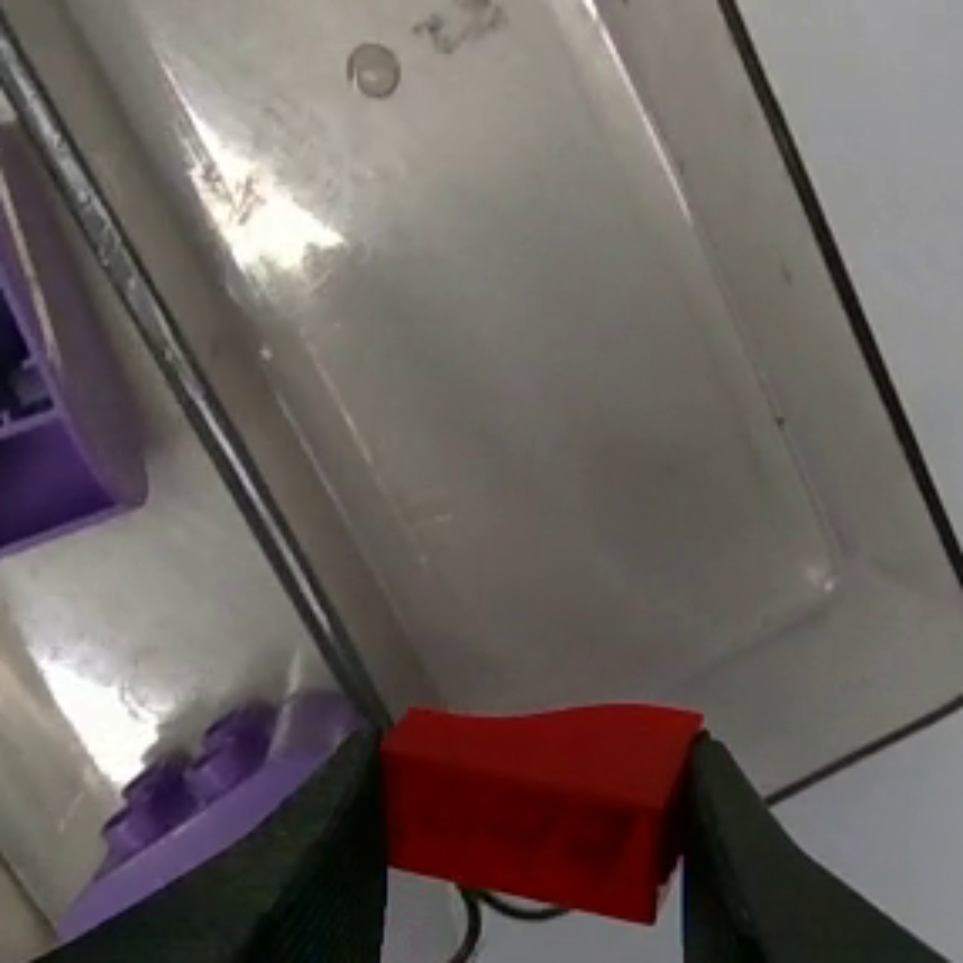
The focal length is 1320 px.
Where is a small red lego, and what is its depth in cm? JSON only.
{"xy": [540, 803], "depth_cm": 13.5}
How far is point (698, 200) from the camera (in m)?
0.21
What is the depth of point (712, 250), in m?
0.22
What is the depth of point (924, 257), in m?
0.22
